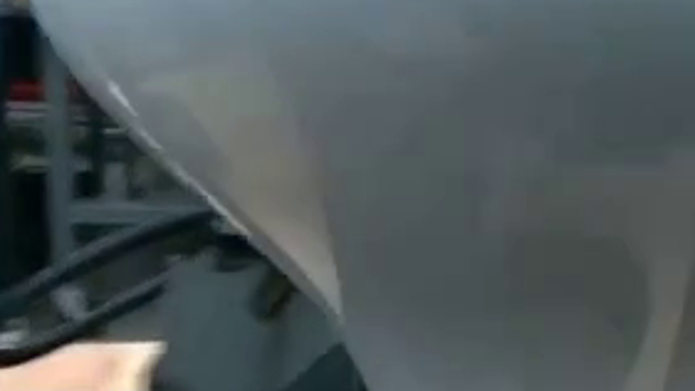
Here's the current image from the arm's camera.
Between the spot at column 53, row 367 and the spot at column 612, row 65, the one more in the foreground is the spot at column 612, row 65.
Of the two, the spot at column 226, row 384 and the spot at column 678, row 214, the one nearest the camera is the spot at column 678, row 214.
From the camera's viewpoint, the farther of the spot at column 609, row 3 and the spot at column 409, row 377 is the spot at column 409, row 377.
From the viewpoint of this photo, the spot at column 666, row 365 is 6 cm away.
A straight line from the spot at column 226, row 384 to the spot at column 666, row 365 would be 14 cm long.
